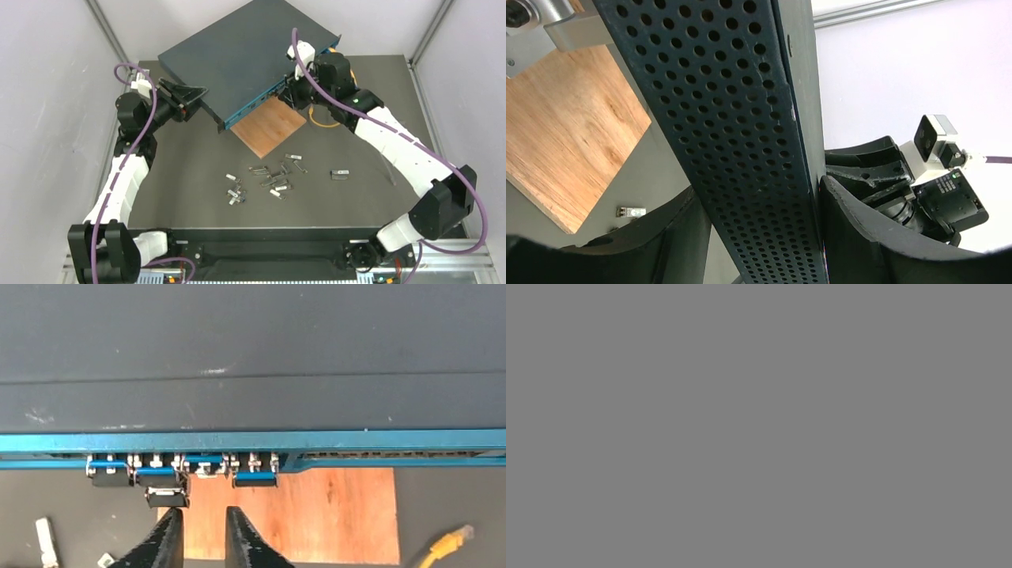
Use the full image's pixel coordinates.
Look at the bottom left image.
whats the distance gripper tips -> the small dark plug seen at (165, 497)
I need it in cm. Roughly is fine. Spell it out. Two centimetres
